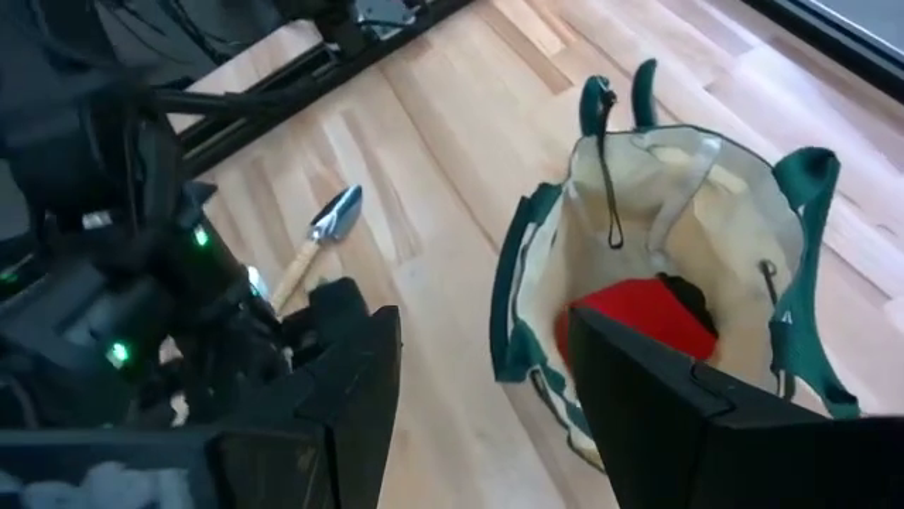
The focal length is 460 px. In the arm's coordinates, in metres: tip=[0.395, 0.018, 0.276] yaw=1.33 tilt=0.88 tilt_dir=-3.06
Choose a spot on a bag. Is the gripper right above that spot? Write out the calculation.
Bag: pixel (673, 204)
Spot straight below the gripper: (596, 434)
Gap right in the picture ≈ 0.077 m
Gap up in the picture ≈ 0.147 m
Picture right, in the arm's axes = (cos(yaw), sin(yaw)) = (cos(1.33), sin(1.33)) = (0.238, 0.971)
Picture up, in the arm's axes = (-sin(yaw), cos(yaw)) = (-0.971, 0.238)
Move = gap right * picture right + gap up * picture up = 0.077 * (0.238, 0.971) + 0.147 * (-0.971, 0.238) = (-0.124, 0.110) m
Target = tip + move = (0.395, 0.018) + (-0.124, 0.110) = (0.271, 0.128) m
Length of the move = sqrt((-0.124)^2 + 0.110^2) = 0.166 m
Lined up (within 0.02 m)? 0.166 >= 0.02, so no
